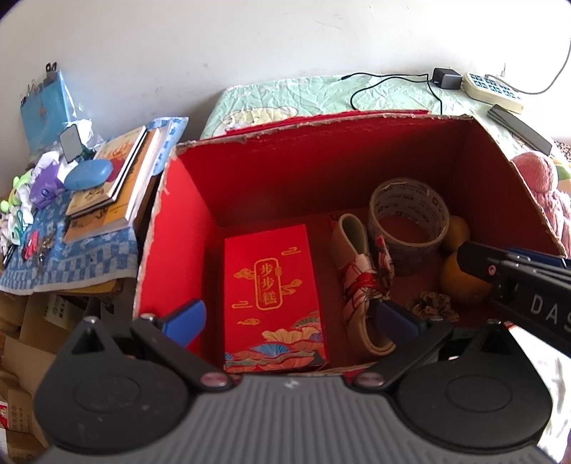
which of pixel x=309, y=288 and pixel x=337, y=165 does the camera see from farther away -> Farther: pixel x=337, y=165
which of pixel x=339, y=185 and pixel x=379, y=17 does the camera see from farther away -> Farther: pixel x=379, y=17
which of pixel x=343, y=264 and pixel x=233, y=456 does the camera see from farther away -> Farther: pixel x=343, y=264
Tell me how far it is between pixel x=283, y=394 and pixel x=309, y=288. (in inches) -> Approximately 4.1 inches.
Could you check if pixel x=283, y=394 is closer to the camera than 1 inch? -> no
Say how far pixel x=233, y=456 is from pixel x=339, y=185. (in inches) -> Somewhere around 7.8 inches.
